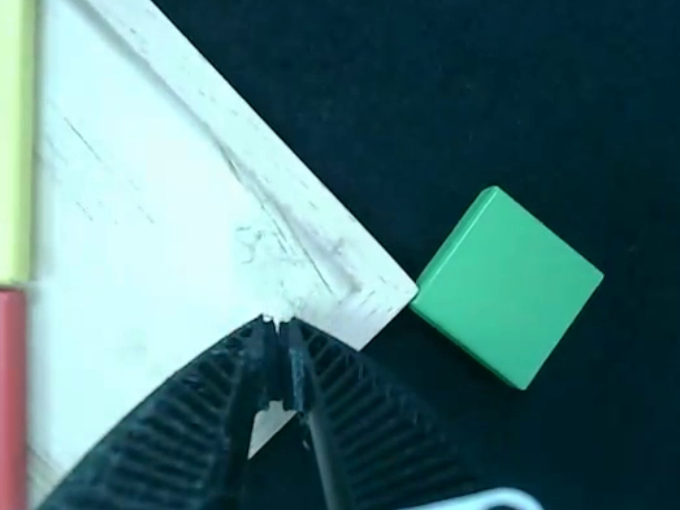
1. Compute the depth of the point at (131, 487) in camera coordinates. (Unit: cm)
8.6 cm
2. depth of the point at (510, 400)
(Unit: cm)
15.2 cm
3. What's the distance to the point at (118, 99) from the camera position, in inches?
5.3 in
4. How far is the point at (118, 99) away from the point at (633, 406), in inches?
5.9 in
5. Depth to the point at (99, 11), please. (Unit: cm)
13.1 cm
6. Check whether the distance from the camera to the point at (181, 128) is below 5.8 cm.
Nope
